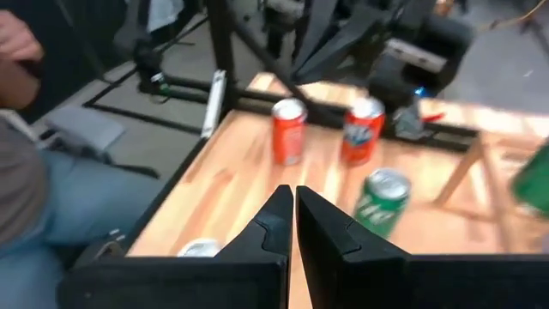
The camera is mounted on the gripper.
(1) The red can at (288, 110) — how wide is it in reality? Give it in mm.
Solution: 56mm
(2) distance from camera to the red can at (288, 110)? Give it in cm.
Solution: 49.8cm
